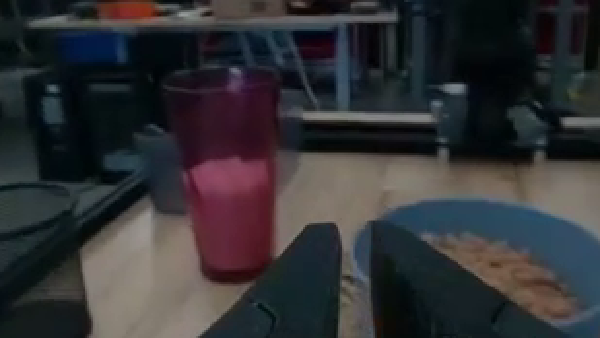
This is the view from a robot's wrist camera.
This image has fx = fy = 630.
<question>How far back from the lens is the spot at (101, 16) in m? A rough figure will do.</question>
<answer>3.2 m</answer>
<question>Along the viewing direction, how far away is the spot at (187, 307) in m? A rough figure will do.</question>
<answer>0.5 m</answer>
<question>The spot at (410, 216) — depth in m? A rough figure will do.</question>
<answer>0.4 m</answer>
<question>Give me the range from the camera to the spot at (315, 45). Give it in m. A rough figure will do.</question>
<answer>3.9 m</answer>
